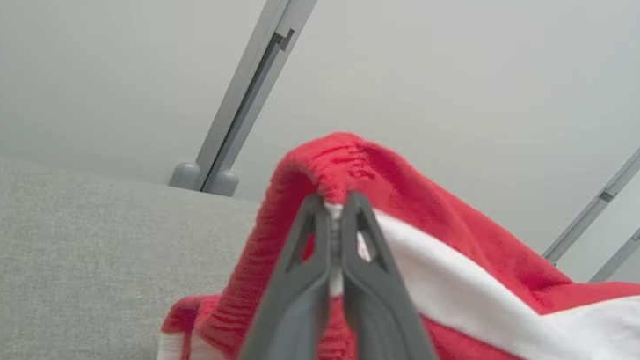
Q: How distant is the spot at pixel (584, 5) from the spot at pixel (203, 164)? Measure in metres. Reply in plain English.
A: My estimate is 0.798 metres.
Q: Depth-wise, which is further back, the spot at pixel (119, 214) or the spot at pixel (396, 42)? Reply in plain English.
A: Farther: the spot at pixel (396, 42)
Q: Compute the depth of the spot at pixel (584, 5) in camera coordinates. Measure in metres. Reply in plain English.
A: 0.817 metres.
